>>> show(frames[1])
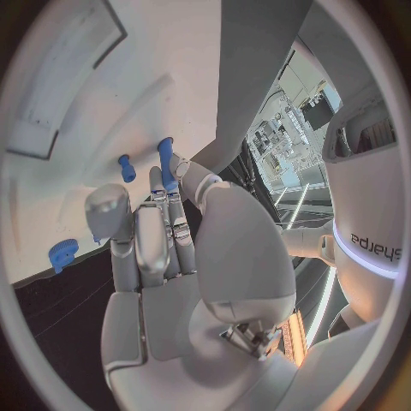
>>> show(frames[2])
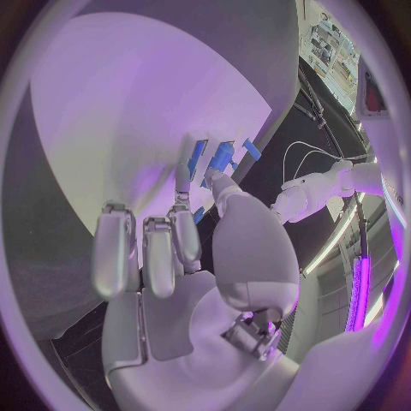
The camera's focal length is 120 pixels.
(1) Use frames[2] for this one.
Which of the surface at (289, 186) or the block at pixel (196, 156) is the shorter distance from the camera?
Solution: the block at pixel (196, 156)
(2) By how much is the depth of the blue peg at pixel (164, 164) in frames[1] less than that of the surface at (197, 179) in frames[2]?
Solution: 3.7 centimeters
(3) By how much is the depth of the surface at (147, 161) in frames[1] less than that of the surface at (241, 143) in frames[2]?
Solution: 9.7 centimeters
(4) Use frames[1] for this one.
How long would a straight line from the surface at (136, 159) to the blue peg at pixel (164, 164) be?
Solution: 3.3 centimeters
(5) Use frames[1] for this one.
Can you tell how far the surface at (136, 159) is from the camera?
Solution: 11.3 centimeters
